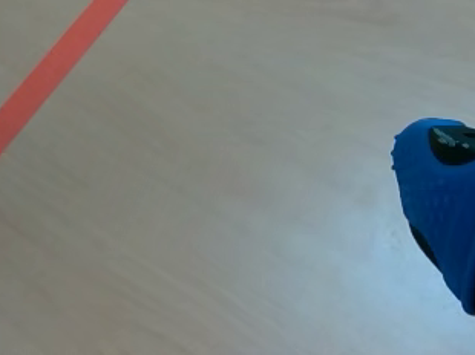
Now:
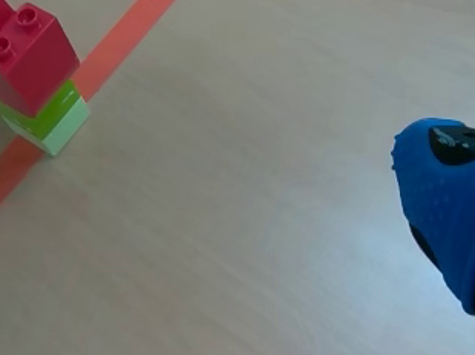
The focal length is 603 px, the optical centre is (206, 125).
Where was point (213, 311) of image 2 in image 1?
[154, 318]
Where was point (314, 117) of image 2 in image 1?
[247, 127]
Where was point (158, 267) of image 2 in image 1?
[99, 278]
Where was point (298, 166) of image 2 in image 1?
[232, 174]
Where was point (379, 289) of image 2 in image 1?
[311, 289]
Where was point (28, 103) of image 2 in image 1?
moved
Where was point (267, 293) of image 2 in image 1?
[205, 297]
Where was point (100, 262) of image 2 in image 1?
[42, 276]
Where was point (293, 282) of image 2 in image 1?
[230, 286]
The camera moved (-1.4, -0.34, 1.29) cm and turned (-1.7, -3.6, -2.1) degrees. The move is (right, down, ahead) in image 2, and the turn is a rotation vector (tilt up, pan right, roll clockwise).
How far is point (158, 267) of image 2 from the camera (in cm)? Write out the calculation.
Same point in image 1: (99, 278)
Lens distortion: small
Corrected for the turn = (99, 278) rotated by (1.7, 3.6, 2.1) degrees = (133, 255)
Shift in x = 133 - 158 = -25 px
Pixels from centre = 133 - 206 = -73 px
Depth = (focal length * move right - pixels from centre * move ahead) / shift = (603 * (-1.4) - (-73) * 1.29) / (-25) = (-844.2 - (-94.17)) / (-25) = -750.03 / (-25) = 30.0 cm
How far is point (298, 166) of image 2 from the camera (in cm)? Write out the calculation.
Same point in image 1: (232, 174)
Lens distortion: small
Corrected for the turn = (232, 174) rotated by (1.7, 3.6, 2.1) degrees = (269, 158)
Shift in x = 269 - 298 = -29 px
Pixels from centre = 269 - 206 = 63 px
Depth = (focal length * move right - pixels from centre * move ahead) / shift = (603 * (-1.4) - 63 * 1.29) / (-29) = (-844.2 - 81.27) / (-29) = -925.47 / (-29) = 31.9 cm
